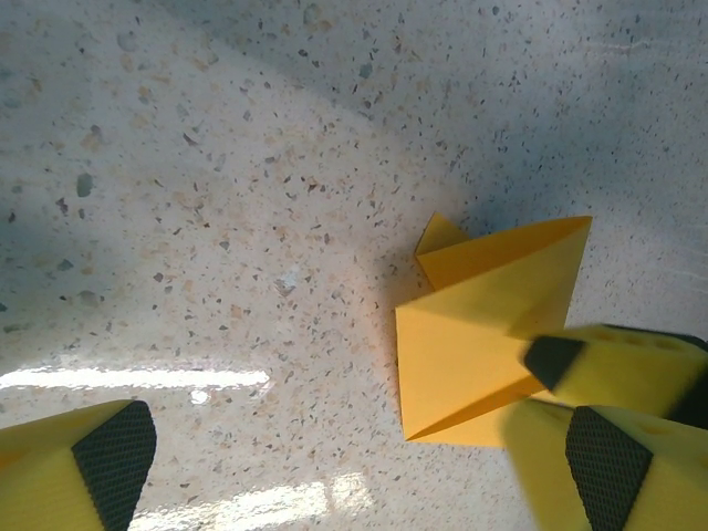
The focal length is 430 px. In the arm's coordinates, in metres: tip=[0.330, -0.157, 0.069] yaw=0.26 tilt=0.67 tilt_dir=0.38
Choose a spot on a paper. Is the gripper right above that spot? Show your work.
Paper: pixel (502, 284)
Going straight down, the gripper lands at: (245, 316)
Offset right in the picture ~ 0.095 m
Offset up in the picture ~ -0.006 m (measured parallel to the ground, though from here the point appears above the landing spot)
Picture right, in the arm's axes = (cos(yaw), sin(yaw)) = (cos(0.26), sin(0.26)) = (0.966, 0.257)
Picture up, in the arm's axes = (-sin(yaw), cos(yaw)) = (-0.257, 0.966)
Move = offset right * picture right + offset up * picture up = 0.095 * (0.966, 0.257) + (-0.006) * (-0.257, 0.966) = (0.093, 0.019) m
Target = tip + move = (0.330, -0.157) + (0.093, 0.019) = (0.423, -0.138) m
Length of the move = sqrt(0.093**2 + 0.019**2) = 0.095 m
Lined up (within 0.02 m)? 0.095 >= 0.02, so no
